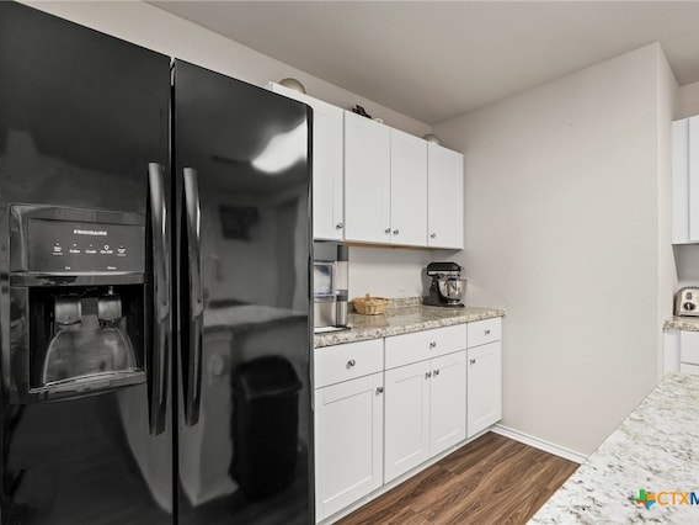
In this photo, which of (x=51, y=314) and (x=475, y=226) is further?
(x=475, y=226)

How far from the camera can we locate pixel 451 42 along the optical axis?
2184 mm

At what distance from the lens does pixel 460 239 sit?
10.2ft

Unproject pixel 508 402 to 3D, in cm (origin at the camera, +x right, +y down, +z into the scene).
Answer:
(121, 106, 285)

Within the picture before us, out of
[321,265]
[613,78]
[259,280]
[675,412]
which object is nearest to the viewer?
[675,412]

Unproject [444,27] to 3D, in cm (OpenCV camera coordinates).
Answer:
(52, -128, 205)

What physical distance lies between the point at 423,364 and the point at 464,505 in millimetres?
758

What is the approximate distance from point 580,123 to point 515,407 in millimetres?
2050

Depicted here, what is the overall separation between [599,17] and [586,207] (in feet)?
3.51

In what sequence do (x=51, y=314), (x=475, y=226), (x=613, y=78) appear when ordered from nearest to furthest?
(x=51, y=314)
(x=613, y=78)
(x=475, y=226)

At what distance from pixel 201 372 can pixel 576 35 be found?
2.57 metres

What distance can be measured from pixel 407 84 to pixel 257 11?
1.16 m

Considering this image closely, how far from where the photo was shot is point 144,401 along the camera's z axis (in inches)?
40.0

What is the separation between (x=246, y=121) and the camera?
1.25m

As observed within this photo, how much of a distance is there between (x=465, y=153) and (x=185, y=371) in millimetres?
2814

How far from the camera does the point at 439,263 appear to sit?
305cm

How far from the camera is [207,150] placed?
1.15m

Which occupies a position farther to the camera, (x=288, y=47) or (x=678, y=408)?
(x=288, y=47)

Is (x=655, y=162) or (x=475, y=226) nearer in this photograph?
(x=655, y=162)

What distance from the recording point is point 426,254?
3.31 m

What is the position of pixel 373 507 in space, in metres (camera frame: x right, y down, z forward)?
(0.13, 1.32, 2.01)

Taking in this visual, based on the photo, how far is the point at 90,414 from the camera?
94 centimetres

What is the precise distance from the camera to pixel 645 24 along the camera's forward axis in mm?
2029
